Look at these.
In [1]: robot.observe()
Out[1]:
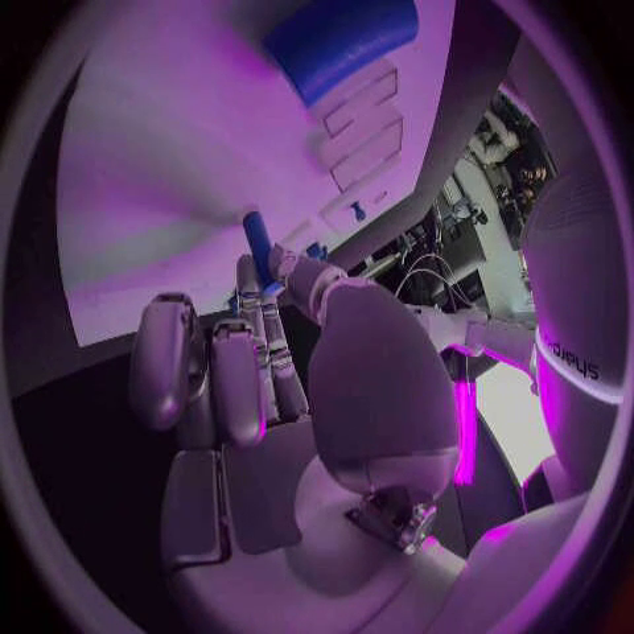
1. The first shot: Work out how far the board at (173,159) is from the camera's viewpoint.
I'd estimate 6.2 cm.
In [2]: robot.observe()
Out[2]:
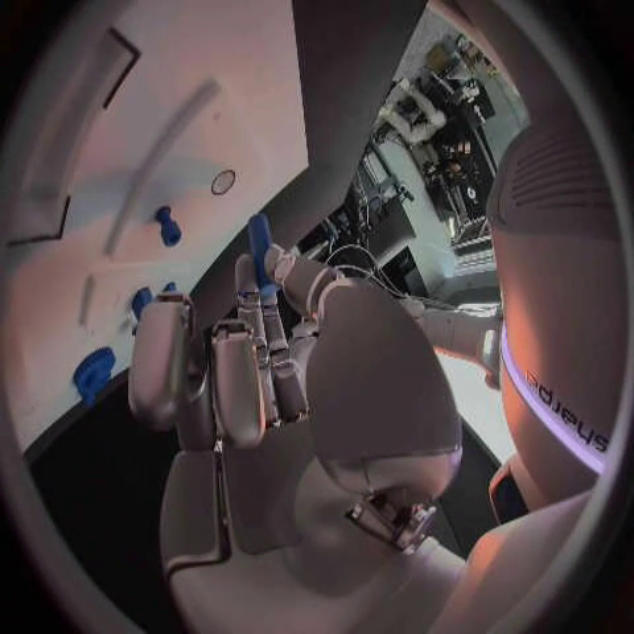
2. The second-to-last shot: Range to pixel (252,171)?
Its depth is about 10.2 cm.
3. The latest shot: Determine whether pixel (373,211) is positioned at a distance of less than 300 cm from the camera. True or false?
true
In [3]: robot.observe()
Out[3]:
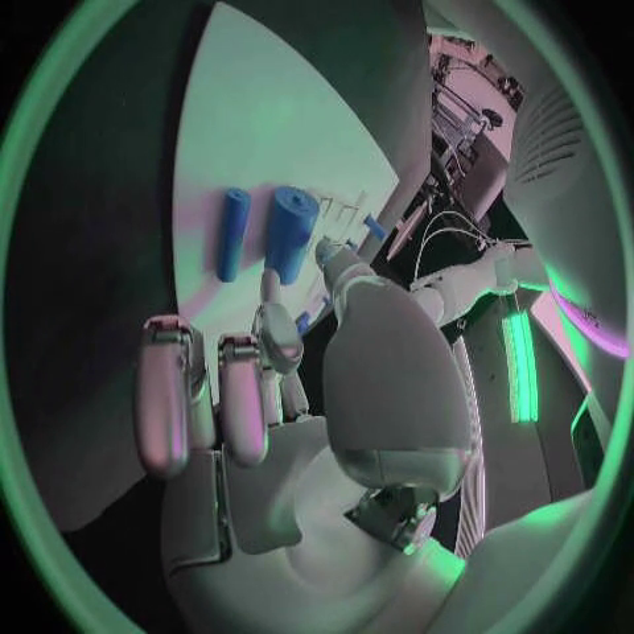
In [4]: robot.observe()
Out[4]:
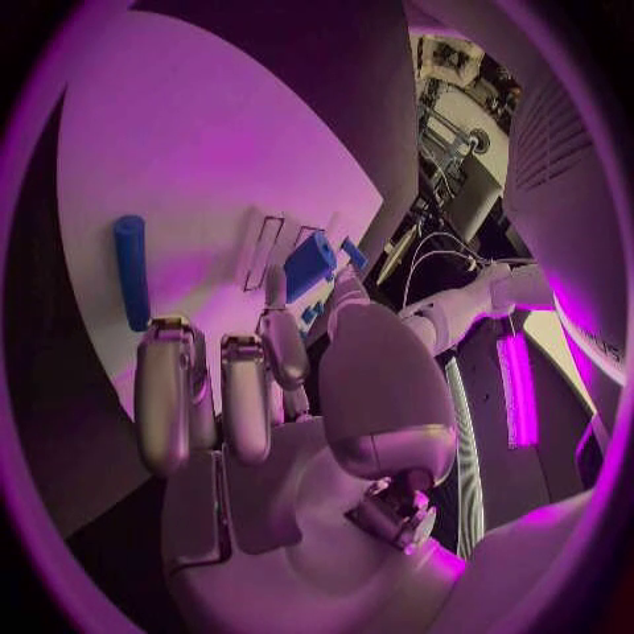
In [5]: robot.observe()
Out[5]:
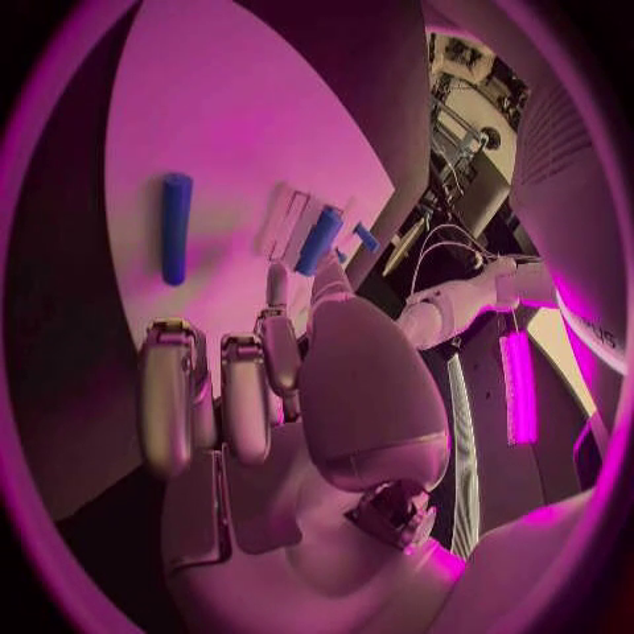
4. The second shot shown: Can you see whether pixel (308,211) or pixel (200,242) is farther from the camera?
Pixel (308,211) is further away.
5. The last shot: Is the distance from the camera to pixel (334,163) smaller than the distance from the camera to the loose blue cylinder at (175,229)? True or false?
false
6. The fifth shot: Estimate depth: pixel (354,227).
Somewhere near 25.9 cm.
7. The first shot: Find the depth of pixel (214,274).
18.7 cm or so.
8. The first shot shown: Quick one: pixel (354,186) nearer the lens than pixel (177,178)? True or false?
false
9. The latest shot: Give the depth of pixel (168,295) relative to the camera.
It's about 9.9 cm away.
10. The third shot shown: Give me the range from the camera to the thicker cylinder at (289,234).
Roughly 11.4 cm.
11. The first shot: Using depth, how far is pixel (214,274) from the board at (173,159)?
Close to 13.5 cm.
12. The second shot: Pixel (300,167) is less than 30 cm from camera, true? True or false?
true
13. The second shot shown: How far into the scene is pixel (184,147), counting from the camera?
It's about 6.5 cm away.
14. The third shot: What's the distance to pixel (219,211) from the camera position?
It's 9.0 cm away.
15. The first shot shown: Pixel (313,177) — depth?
I'd estimate 14.0 cm.
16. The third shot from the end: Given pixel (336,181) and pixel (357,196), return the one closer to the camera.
Closer: pixel (336,181)
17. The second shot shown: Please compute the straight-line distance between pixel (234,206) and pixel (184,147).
9.4 cm or so.
